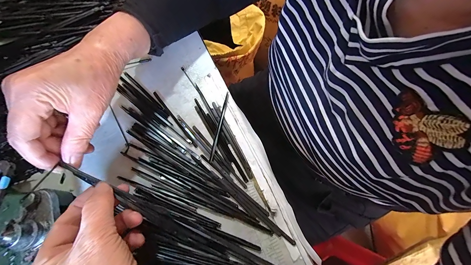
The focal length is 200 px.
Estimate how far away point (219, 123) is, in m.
0.25
